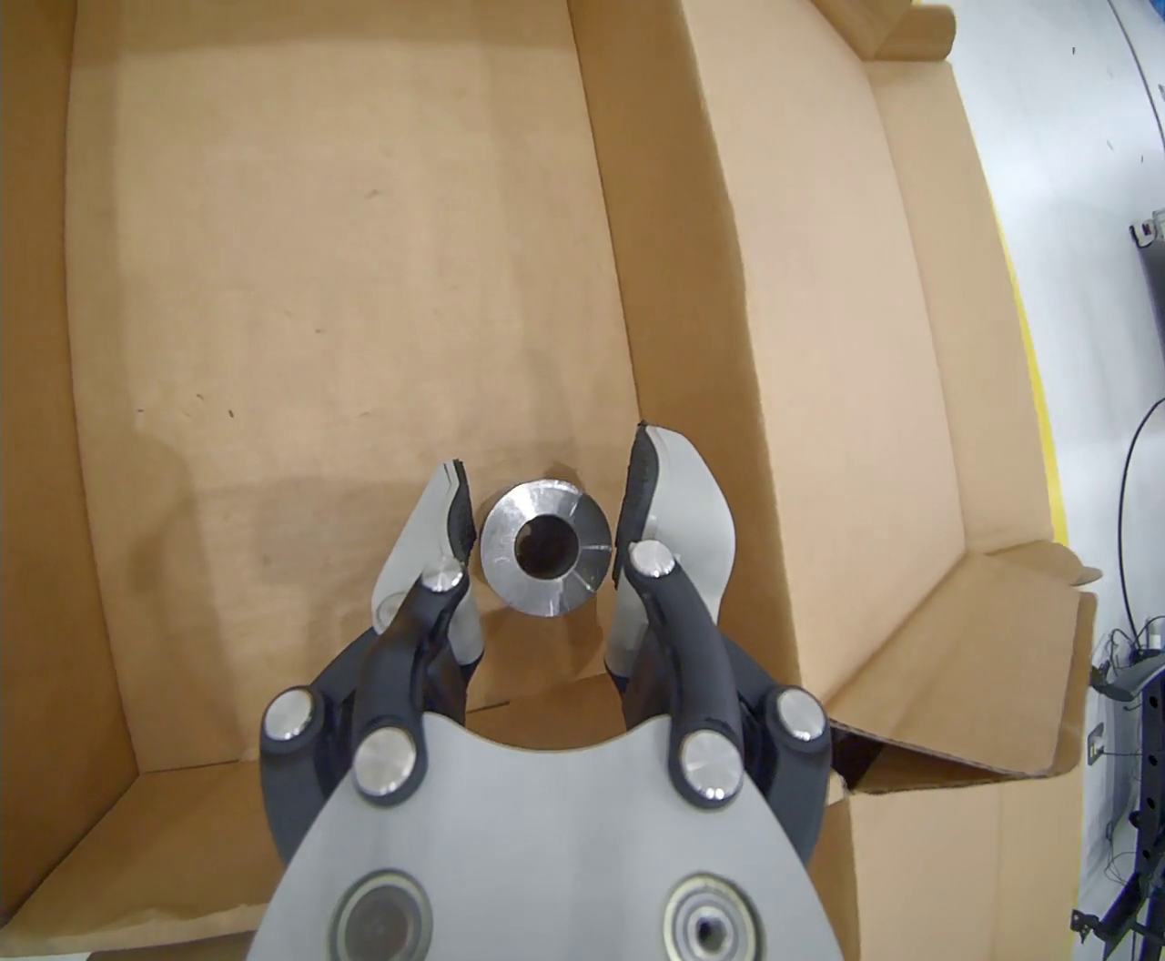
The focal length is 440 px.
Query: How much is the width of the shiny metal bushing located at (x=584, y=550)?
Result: 1.4 inches.
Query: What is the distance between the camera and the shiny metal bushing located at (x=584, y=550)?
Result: 4.6 inches.
